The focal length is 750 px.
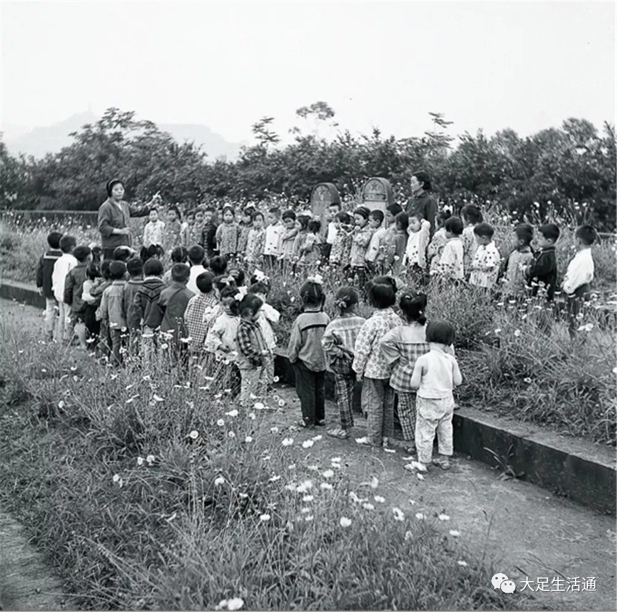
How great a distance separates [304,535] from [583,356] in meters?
2.92

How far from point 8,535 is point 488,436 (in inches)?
126

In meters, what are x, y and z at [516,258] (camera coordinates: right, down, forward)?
(2.16, -0.49, 7.74)

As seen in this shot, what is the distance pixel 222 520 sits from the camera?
3.92 meters

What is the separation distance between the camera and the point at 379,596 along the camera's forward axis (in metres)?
3.15

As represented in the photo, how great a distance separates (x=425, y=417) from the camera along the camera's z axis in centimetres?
523

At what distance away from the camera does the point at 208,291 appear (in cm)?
692

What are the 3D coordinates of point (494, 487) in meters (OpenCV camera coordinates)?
(1.23, 1.21, 4.94)

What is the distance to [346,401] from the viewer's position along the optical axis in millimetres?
6012

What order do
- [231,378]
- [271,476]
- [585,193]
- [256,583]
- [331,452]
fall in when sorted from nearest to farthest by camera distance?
[256,583] → [271,476] → [331,452] → [231,378] → [585,193]

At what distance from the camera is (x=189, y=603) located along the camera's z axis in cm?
304

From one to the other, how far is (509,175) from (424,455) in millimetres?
12019

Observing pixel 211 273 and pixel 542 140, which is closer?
pixel 211 273

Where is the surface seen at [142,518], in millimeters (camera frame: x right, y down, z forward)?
(-892, 1146, 4016)

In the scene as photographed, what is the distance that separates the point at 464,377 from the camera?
5.96 m

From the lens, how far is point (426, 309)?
6934mm

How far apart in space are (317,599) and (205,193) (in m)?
20.4

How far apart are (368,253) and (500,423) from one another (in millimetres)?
4458

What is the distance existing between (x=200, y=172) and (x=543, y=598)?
2117 centimetres

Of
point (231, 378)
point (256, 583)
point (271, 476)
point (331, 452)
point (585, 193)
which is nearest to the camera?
point (256, 583)

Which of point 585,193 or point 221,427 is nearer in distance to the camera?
point 221,427

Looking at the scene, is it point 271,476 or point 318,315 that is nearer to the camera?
point 271,476

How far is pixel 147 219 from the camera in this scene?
18.2m
